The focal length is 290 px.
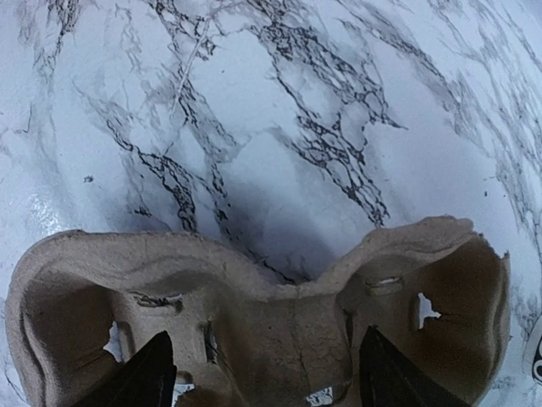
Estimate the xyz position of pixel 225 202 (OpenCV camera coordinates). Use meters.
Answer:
(-0.017, 0.001, 0.128)

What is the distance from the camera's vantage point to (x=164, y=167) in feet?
0.41

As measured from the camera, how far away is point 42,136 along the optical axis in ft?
0.39

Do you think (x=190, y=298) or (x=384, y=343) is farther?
(x=190, y=298)

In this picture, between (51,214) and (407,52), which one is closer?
(51,214)

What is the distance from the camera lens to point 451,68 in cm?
15.0

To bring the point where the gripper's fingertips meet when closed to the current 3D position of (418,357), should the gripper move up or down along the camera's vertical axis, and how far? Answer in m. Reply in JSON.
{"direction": "down", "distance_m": 0.032}

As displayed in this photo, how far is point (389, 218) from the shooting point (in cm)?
13.7

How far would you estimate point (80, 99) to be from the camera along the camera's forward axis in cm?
12.3

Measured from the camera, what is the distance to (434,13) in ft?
0.50

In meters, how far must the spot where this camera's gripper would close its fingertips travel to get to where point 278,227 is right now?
0.05

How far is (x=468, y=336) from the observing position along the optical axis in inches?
4.08

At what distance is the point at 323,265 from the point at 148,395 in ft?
0.30

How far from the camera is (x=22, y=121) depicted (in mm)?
118

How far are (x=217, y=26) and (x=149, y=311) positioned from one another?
0.14m

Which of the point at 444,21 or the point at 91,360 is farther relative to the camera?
the point at 444,21

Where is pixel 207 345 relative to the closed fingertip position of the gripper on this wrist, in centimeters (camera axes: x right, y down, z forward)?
(-2.7, 1.4, 2.8)

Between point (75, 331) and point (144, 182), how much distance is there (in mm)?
72

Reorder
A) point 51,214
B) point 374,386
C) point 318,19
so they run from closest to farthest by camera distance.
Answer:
point 374,386 → point 51,214 → point 318,19

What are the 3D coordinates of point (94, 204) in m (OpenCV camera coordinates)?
(-0.079, 0.002, 0.121)

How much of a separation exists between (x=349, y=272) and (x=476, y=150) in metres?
0.13

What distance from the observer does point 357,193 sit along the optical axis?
0.445 feet

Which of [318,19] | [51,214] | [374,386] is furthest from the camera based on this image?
[318,19]

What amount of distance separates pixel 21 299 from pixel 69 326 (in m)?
0.02

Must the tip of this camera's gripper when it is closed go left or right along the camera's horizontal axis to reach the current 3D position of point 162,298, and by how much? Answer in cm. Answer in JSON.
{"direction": "left", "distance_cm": 4.6}

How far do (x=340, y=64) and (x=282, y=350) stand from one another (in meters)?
0.14

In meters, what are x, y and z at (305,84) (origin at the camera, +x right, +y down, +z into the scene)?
(0.021, -0.058, 0.136)
